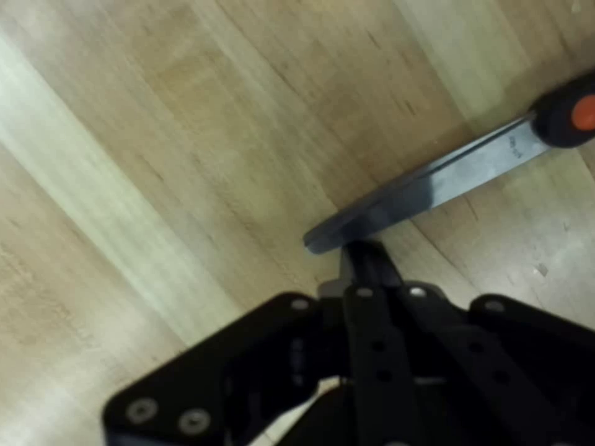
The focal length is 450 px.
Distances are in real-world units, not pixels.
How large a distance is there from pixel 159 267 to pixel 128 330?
0.031 metres

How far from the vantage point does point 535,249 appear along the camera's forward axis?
17.2cm

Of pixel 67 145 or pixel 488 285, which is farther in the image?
pixel 488 285

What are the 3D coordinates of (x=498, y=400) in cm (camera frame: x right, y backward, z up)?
(3.5, -8.0, -3.1)

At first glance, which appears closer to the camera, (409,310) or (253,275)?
(409,310)

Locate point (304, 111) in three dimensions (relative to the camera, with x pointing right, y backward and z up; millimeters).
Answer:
(2, -155, 38)

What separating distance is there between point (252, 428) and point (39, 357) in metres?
0.122

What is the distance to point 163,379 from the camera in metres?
0.090

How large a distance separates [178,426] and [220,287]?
0.302 ft

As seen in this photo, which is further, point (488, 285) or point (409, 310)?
point (488, 285)

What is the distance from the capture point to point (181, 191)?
6.35 inches

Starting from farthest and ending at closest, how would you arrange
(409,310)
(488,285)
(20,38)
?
(488,285), (20,38), (409,310)

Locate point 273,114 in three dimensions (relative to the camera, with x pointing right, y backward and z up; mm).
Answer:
(-8, -155, 37)

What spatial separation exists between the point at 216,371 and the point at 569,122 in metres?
0.131

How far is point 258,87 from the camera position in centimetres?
15.2

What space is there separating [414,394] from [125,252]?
122 mm

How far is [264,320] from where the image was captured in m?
0.111

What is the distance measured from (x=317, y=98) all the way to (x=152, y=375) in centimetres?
10.2

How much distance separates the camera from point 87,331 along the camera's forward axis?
0.177m

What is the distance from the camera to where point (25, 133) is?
15.4 centimetres

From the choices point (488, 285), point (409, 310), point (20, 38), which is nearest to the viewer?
point (409, 310)

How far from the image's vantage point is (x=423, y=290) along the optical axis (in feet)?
0.422

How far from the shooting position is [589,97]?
0.470 ft
